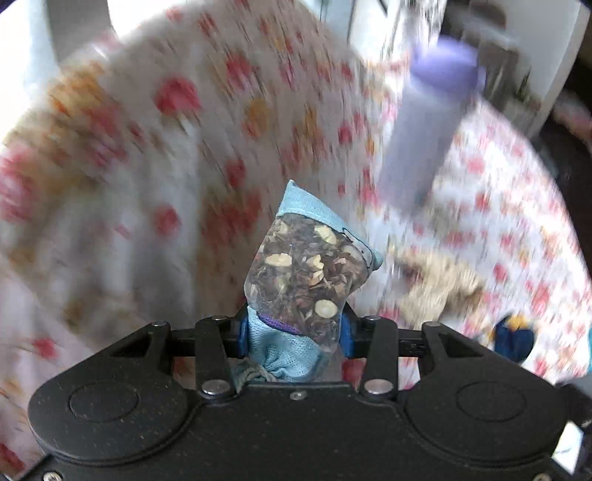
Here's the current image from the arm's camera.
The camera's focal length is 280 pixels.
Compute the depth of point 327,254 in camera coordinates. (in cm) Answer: 13 centimetres.
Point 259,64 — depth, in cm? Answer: 16 centimetres.
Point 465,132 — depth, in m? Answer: 0.40 metres.
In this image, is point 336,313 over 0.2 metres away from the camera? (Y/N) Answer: N.
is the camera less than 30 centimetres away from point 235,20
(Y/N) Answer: Y.
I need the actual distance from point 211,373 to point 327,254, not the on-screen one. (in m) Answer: 0.08 metres.
